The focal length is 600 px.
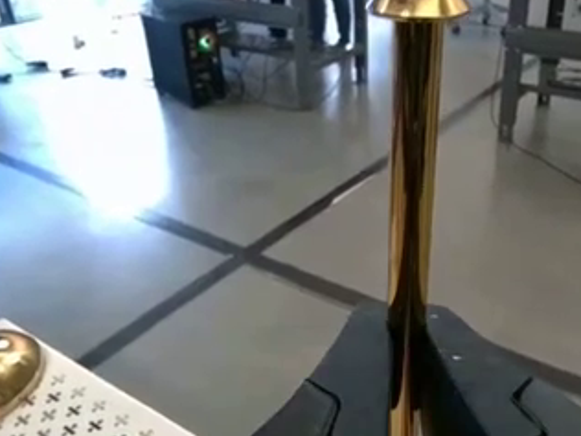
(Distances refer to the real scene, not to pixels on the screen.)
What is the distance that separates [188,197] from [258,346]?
41.77 inches

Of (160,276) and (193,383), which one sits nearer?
(193,383)

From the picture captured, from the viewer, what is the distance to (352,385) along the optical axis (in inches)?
2.88

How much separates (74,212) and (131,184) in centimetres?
29.6

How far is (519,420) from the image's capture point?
2.50 inches

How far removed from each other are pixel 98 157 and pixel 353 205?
55.60 inches

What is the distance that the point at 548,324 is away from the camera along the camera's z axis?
1719 mm

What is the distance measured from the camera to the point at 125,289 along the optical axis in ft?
6.972

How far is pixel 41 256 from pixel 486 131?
2.115 m

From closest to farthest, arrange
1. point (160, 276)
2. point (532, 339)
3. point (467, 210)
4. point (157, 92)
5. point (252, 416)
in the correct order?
point (252, 416)
point (532, 339)
point (160, 276)
point (467, 210)
point (157, 92)

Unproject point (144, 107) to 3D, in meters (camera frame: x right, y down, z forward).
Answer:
(-0.863, -0.659, 3.735)

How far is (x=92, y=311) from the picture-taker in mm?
2036

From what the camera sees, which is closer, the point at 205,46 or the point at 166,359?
the point at 166,359

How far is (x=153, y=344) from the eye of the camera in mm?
1850

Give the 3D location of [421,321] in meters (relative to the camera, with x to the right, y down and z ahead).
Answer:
(0.021, 0.016, 0.094)

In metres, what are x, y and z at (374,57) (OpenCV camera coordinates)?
(0.587, -1.107, 4.156)

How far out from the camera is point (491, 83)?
140.98 inches

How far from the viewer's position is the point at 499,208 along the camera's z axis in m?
2.336

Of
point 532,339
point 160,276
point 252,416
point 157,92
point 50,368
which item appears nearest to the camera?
point 50,368

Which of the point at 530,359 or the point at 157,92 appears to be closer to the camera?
the point at 530,359

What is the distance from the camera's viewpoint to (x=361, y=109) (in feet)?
11.212

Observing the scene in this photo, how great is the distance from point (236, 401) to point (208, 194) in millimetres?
1264

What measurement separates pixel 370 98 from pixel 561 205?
5.102 ft
